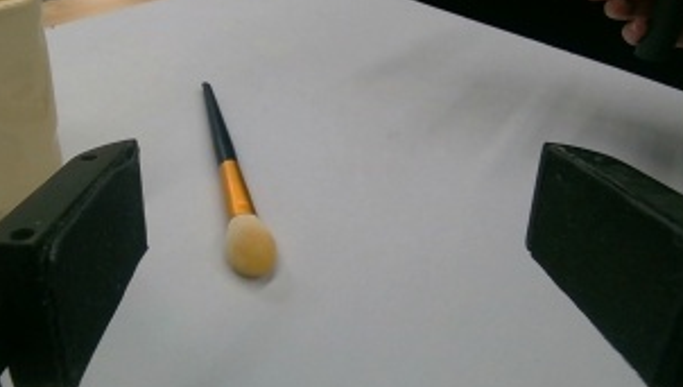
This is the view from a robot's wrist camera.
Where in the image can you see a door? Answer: not in view
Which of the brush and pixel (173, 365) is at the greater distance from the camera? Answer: brush
